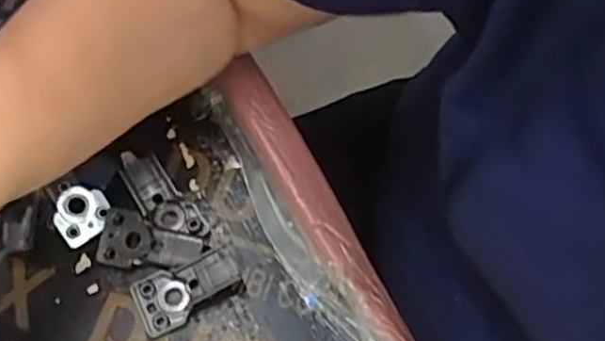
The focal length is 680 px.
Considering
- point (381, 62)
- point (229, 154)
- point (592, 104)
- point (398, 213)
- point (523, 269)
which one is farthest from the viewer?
point (381, 62)

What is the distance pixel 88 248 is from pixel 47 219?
0.032 meters

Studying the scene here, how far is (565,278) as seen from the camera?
0.878 ft

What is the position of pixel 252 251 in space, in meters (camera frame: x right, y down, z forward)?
(-0.029, 0.047, 0.392)

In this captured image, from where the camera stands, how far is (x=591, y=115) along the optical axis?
0.779 ft

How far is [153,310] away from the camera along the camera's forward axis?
0.375 m

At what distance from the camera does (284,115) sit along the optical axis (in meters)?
0.414

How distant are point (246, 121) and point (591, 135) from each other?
0.736 ft

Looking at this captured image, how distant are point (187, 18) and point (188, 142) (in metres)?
0.086

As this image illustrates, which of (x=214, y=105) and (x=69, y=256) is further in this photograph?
(x=214, y=105)

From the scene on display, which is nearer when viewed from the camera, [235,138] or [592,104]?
[592,104]

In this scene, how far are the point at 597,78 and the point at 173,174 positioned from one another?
25.6 cm

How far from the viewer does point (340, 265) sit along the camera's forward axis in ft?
1.249

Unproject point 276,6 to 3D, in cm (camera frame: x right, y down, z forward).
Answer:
(-1.5, -9.4, 39.4)

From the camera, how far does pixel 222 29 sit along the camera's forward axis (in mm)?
386

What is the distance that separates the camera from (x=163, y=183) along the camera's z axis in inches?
15.85

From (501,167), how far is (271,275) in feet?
0.518

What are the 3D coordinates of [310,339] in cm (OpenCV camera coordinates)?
(0.4, 9.3, 37.0)

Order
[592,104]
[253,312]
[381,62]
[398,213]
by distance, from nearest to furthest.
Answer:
[592,104], [253,312], [398,213], [381,62]

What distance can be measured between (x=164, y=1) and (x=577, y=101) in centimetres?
21.5

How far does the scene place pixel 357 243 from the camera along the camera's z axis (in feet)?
1.299

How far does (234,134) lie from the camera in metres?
0.425

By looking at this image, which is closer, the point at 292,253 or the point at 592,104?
the point at 592,104
